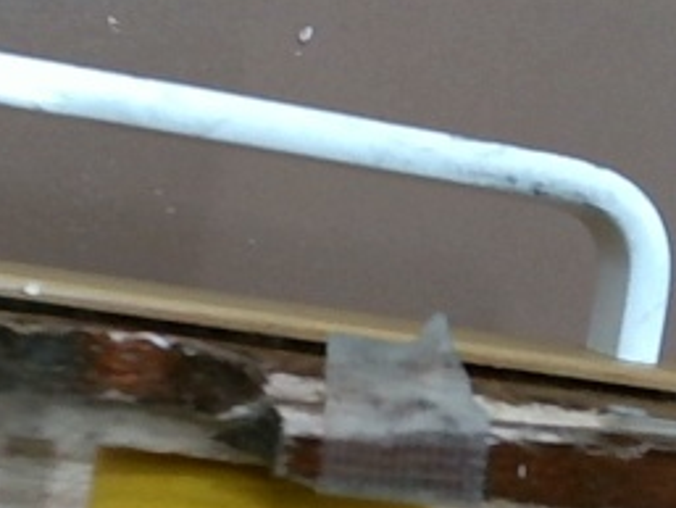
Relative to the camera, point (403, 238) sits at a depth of 0.308 meters.
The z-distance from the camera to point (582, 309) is 0.321 meters.
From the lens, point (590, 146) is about 0.315 meters away.
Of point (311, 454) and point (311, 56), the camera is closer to point (311, 454).
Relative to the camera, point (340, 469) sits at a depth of 0.119 meters.
